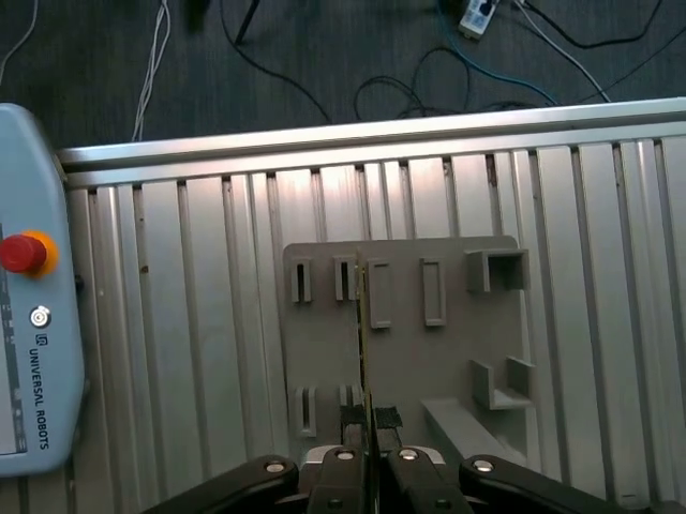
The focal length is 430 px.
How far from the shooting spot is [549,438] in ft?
1.24

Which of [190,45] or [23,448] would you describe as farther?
[190,45]

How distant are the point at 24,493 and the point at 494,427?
413 millimetres

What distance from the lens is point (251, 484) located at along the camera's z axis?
0.10m

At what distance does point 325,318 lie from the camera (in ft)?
1.21

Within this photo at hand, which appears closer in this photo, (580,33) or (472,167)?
(472,167)

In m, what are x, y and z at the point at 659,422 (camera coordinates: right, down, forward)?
(0.289, 0.144, 0.380)

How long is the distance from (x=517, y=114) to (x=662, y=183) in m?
0.15

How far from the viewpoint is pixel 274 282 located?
37.7cm

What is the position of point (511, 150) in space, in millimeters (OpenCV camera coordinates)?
(156, -103, 387)

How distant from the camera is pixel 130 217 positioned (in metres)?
0.38

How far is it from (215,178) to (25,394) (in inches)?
9.08

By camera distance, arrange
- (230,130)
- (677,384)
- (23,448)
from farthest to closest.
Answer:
(230,130), (677,384), (23,448)

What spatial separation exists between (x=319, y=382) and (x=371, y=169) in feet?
0.64

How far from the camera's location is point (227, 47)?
122.4 cm

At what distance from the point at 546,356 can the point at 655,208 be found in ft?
0.56

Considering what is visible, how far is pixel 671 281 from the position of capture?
1.264ft

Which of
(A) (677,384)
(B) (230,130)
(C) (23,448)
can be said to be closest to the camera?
(C) (23,448)

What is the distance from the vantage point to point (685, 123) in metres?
0.39

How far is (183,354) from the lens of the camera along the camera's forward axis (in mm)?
372

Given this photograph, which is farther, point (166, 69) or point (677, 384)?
point (166, 69)

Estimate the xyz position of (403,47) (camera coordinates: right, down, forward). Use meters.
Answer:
(0.183, -0.632, 1.236)

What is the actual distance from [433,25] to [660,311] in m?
1.14
